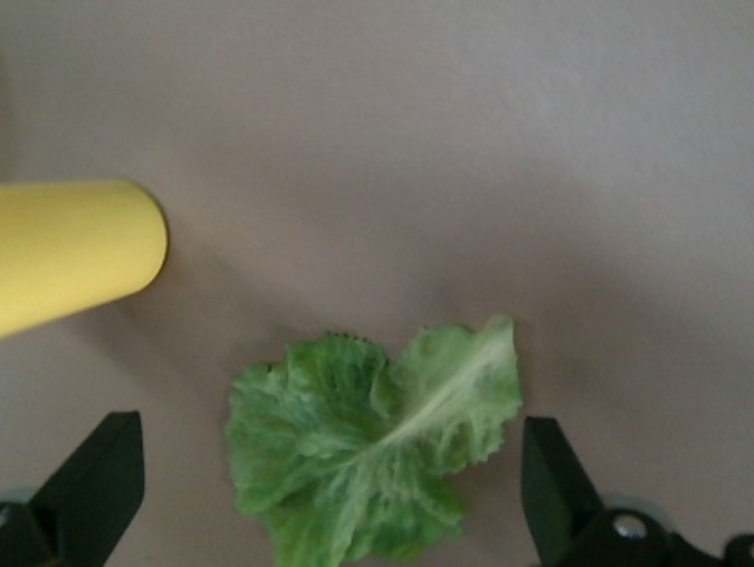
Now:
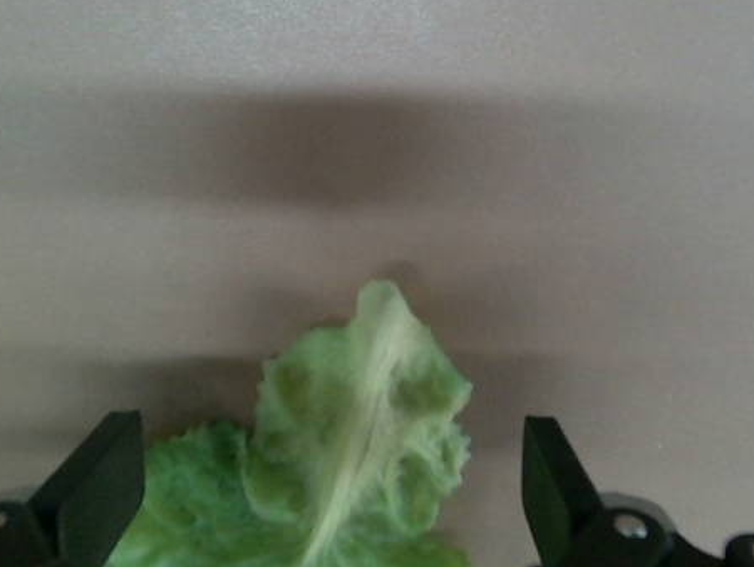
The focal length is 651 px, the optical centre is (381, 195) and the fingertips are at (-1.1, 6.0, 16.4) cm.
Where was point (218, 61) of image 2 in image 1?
[487, 161]
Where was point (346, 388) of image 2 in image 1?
[455, 363]
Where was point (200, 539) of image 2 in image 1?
[332, 399]
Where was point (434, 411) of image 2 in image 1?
[494, 405]
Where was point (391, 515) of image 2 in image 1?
[437, 451]
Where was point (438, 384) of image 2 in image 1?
[505, 389]
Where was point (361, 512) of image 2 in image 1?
[423, 437]
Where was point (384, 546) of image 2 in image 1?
[423, 469]
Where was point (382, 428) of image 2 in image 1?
[463, 393]
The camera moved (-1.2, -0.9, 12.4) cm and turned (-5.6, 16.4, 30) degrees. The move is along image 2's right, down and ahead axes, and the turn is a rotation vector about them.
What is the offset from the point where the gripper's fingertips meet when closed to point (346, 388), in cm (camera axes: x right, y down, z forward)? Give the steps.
Same point in image 1: (455, 363)
Lens distortion: small
Without the rotation = (455, 363) rotated by (5.6, -16.4, -30) degrees = (333, 288)
Parallax in y = 288 - 388 = -100 px
Pixels from centre = 288 - 195 = 93 px
Depth = (focal length · move down - pixels from centre · move ahead) / parallax = (651 · (-0.9) - 93 · 12.4) / (-100) = (-585.9 - 1153.2) / (-100) = -1739.1 / (-100) = 17.4 cm
Right of the camera = (x - centre x) · depth / focal length = (346 - 381) · 17.4 / 651 = -0.9 cm
Down from the camera = (y - centre y) · depth / focal length = (388 - 195) · 17.4 / 651 = 5.2 cm
From the fingertips = (right, down, depth) - fingertips = (-0.9, 5.2, 17.4) - (-1.1, 6.0, 16.4) = (0.2, -0.8, 1.0) cm
Would closing now pinch that exact spot? maybe
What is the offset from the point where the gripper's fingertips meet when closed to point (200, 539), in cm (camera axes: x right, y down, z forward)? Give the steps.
Same point in image 1: (332, 399)
Lens distortion: small
Without the rotation = (332, 399) rotated by (5.6, -16.4, -30) degrees = (245, 385)
Parallax in y = 385 - 539 = -154 px
Pixels from centre = 385 - 195 = 190 px
Depth = (focal length · move down - pixels from centre · move ahead) / parallax = (651 · (-0.9) - 190 · 12.4) / (-154) = (-585.9 - 2356) / (-154) = -2941.9 / (-154) = 19.1 cm
Right of the camera = (x - centre x) · depth / focal length = (200 - 381) · 19.1 / 651 = -5.3 cm
Down from the camera = (y - centre y) · depth / focal length = (539 - 195) · 19.1 / 651 = 10.1 cm
From the fingertips = (right, down, depth) - fingertips = (-5.3, 10.1, 19.1) - (-1.1, 6.0, 16.4) = (-4.2, 4.1, 2.7) cm
Would closing now pinch that exact spot? no
